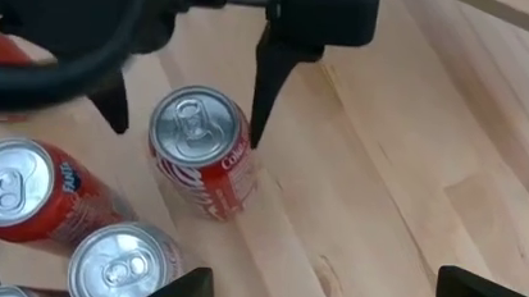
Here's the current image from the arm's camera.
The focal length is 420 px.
If a detector's box slid from the silver lid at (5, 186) onto the silver-topped can at (128, 260) by mistake, did it slide left or right?
right
Working up from the photo's lower edge, would the silver lid be met later than the silver-topped can at (128, 260)?
yes
To crop the silver lid out of the photo while keeping the silver-topped can at (128, 260), which edge should you trim from: bottom or top?
top
Panning which way, right or left, would be a mistake if you want the red cola can at (40, 202) centred in the shot?
right
To put the red cola can at (40, 202) dead centre, is aiming the camera a bit more to the right the correct fix?
no
If x runs from the photo's left edge rightward, is the silver-topped can at (128, 260)'s x minus the silver lid's x negative?
no
